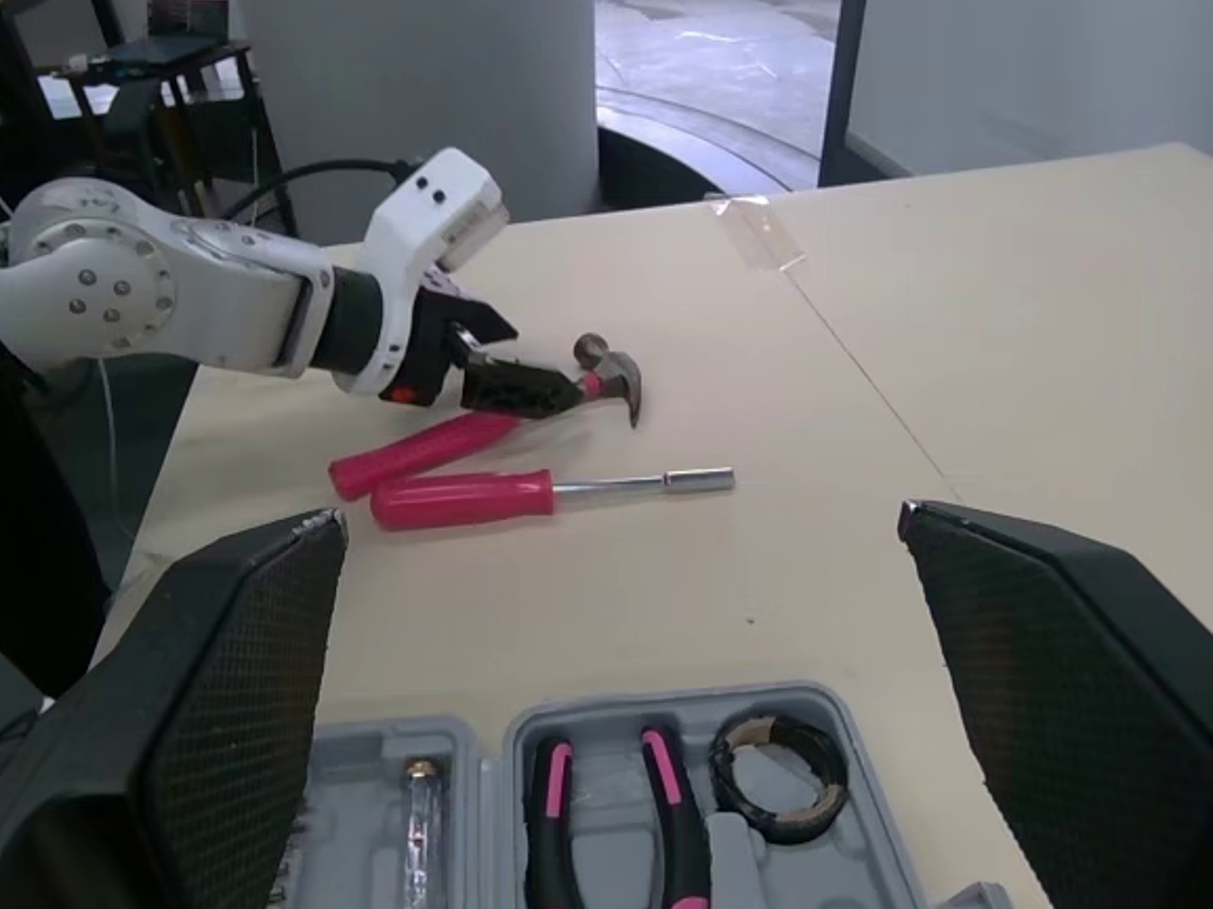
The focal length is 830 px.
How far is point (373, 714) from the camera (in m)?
0.311
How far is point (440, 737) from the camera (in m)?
0.284
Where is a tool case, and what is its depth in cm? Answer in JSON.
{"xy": [841, 893], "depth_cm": 24.2}
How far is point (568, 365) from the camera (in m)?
0.501
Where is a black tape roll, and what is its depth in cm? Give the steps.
Location: (753, 726)
Edge pixels: (711, 776), (846, 776)
Apparent span = 846 - 711 = 135 px
True span ≈ 4.4 cm
Distance from the camera = focal length * true span / apparent span = 830 * 4.4 / 135 = 27.1 cm
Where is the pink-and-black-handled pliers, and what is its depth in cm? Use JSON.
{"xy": [551, 884], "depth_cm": 24.4}
